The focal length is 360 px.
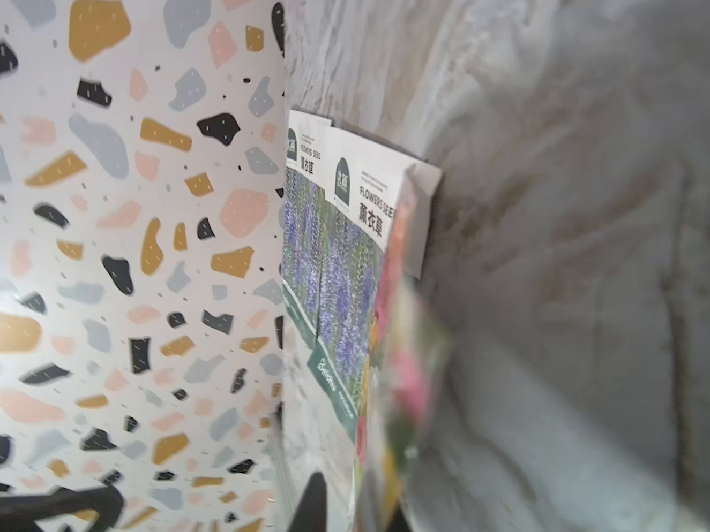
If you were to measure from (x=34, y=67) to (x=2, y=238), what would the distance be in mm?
165

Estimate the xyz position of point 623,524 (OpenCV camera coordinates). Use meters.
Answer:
(0.062, 0.056, 0.082)

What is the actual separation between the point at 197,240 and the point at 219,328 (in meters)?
0.122

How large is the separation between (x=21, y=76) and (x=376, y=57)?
36.0cm

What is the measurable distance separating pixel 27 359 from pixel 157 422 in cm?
17.3

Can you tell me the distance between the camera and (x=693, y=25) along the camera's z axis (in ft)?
0.227

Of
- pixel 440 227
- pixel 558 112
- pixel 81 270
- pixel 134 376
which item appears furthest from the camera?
pixel 134 376

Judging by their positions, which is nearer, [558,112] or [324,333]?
[558,112]

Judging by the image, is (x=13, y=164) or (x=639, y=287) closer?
(x=639, y=287)

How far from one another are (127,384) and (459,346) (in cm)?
49.5

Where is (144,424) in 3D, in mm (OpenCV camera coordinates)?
(-301, 212, 498)

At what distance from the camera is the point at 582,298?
3.52 inches

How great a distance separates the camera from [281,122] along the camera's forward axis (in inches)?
16.95

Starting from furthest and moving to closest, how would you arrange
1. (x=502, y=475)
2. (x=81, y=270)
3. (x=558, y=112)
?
(x=81, y=270) → (x=502, y=475) → (x=558, y=112)

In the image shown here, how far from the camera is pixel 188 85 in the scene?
38.3 centimetres

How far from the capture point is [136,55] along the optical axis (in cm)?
35.9

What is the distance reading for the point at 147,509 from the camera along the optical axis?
0.546m

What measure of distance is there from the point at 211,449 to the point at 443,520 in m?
0.517

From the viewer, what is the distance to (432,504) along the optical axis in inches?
6.04

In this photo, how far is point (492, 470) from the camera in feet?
0.392

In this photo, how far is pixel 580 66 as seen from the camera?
8.8 cm

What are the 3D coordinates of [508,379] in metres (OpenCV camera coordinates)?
(0.048, 0.033, 0.112)

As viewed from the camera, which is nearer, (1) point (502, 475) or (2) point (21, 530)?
(1) point (502, 475)
